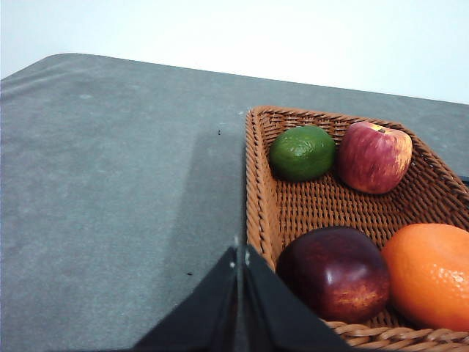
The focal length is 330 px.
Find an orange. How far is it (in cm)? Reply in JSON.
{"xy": [429, 272], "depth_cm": 20.5}
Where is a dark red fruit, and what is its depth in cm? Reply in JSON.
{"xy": [334, 272], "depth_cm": 19.0}
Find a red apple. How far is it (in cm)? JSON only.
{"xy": [374, 156], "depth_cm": 32.4}
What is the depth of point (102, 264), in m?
0.26
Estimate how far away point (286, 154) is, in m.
0.33
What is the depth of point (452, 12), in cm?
63.7
